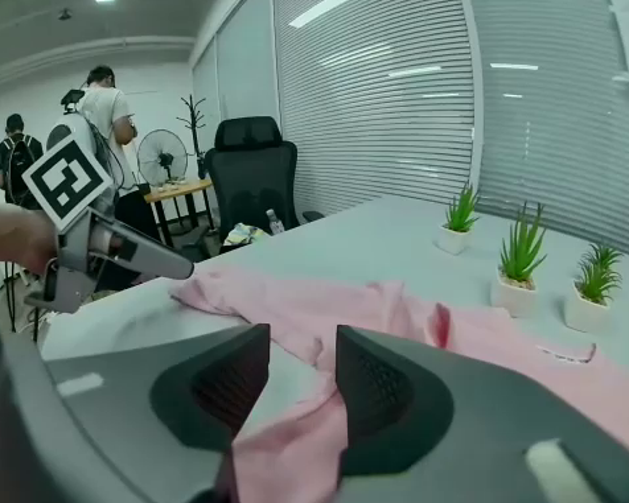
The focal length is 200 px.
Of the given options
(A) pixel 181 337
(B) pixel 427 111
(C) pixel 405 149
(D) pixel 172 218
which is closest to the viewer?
(A) pixel 181 337

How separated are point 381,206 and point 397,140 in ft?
1.067

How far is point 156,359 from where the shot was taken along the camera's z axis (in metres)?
0.048

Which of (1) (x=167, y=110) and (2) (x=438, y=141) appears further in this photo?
(1) (x=167, y=110)

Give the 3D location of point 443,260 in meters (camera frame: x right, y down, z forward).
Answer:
(0.225, 0.020, 0.320)

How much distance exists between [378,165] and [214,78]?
7.103 ft

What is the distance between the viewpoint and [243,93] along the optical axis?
1.298 m

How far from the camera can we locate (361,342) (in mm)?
83

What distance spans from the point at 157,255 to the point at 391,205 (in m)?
0.656

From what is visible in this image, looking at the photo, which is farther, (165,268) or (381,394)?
(165,268)

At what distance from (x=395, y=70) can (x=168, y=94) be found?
10.733 ft

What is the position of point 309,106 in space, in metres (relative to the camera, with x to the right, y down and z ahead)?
(-0.019, -0.794, 0.930)

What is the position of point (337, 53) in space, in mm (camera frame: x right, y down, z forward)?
(121, -923, 678)

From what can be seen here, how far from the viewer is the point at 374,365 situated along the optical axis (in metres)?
0.073

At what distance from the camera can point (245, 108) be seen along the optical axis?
136.4 cm

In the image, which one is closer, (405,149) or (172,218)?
(405,149)

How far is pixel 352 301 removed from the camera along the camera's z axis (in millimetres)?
226

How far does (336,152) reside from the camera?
94.0cm

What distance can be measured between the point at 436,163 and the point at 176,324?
0.862 meters

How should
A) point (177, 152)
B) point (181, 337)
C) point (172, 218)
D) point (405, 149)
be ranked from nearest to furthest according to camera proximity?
point (181, 337) < point (405, 149) < point (177, 152) < point (172, 218)

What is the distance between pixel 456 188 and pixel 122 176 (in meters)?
1.692

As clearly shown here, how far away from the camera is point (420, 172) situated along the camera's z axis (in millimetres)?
693

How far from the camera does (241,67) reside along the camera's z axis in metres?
1.202
